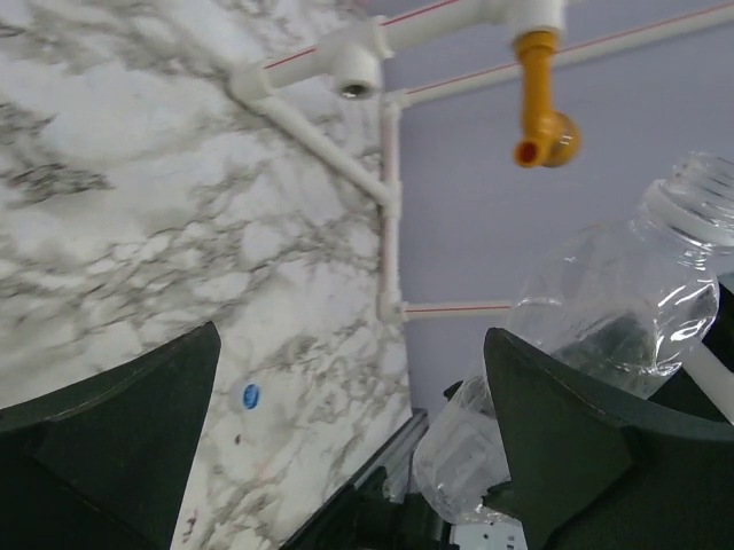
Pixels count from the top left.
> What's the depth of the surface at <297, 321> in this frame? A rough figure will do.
543 mm
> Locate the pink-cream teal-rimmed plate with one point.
I can't spot any pink-cream teal-rimmed plate.
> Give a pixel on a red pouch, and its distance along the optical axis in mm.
There isn't a red pouch in this view.
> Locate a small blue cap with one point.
<250, 397>
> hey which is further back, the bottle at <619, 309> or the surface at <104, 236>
the surface at <104, 236>
